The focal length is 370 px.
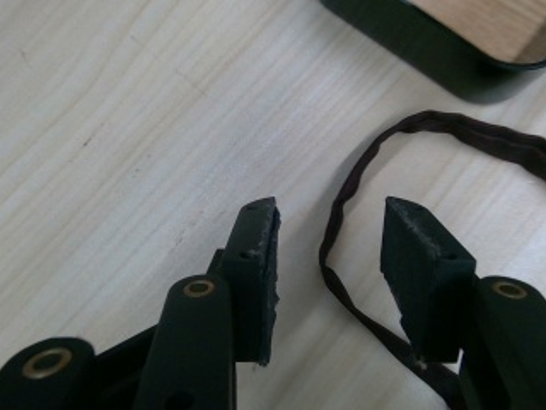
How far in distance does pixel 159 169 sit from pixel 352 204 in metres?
0.078

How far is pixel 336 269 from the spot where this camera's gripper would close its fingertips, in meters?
0.029

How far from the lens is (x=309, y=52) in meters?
0.147

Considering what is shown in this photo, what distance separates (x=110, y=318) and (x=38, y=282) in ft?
0.113

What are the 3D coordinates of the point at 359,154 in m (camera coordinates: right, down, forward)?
(0.033, -0.019, 0.139)

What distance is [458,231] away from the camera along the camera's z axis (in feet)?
0.428

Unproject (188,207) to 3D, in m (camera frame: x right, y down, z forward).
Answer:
(-0.033, 0.001, 0.149)

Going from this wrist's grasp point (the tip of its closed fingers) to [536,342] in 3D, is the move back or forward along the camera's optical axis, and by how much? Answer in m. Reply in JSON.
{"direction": "back", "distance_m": 0.060}

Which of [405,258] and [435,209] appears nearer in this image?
[405,258]

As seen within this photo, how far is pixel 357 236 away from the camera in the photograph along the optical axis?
0.136 metres

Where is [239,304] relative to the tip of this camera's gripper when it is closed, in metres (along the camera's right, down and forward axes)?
(-0.024, 0.013, -0.037)

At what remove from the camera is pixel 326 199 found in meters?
0.140

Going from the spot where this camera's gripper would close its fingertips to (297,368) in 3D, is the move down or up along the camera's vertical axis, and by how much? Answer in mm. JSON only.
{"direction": "down", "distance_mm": 52}

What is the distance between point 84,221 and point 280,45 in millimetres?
107

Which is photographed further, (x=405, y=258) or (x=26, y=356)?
(x=405, y=258)

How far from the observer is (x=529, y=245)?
0.413ft

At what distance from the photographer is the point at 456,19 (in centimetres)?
13.1

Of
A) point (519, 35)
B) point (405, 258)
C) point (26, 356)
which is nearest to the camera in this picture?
point (26, 356)

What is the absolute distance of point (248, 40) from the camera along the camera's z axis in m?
0.152

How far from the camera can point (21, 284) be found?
15.7cm

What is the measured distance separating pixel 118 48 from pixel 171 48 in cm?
2.4

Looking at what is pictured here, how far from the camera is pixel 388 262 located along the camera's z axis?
0.328 ft

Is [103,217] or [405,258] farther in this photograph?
[103,217]

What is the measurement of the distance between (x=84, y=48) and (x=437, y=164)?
0.155 meters

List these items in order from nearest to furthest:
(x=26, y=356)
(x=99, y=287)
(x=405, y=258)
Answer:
(x=26, y=356)
(x=405, y=258)
(x=99, y=287)

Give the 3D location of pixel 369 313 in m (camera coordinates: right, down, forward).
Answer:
(0.035, 0.039, 0.133)

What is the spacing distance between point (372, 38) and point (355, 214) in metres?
0.070
